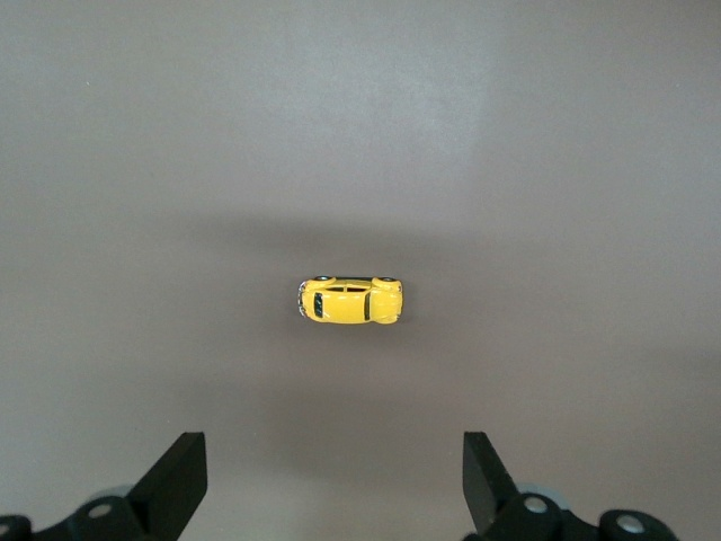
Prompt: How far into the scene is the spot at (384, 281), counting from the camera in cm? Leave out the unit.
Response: 45.6

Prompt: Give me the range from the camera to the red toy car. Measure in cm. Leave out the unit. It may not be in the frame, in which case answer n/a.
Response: n/a

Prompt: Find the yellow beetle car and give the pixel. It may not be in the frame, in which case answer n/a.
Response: (350, 301)

